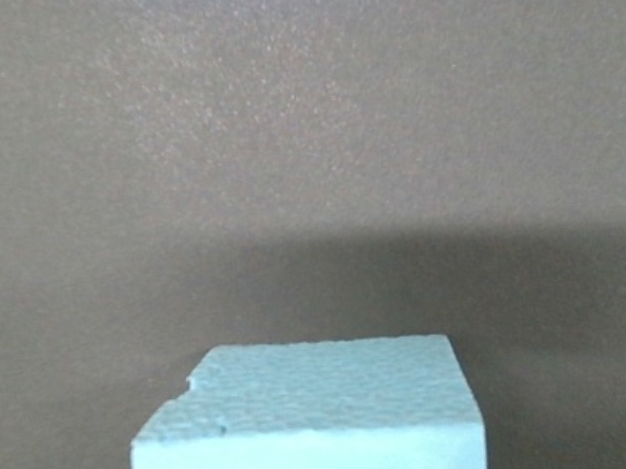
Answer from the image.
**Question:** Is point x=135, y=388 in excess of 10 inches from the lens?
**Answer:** no

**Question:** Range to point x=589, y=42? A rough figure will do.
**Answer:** 6 inches

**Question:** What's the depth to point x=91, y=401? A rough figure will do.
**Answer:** 6 inches

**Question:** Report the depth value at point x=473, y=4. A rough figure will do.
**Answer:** 6 inches

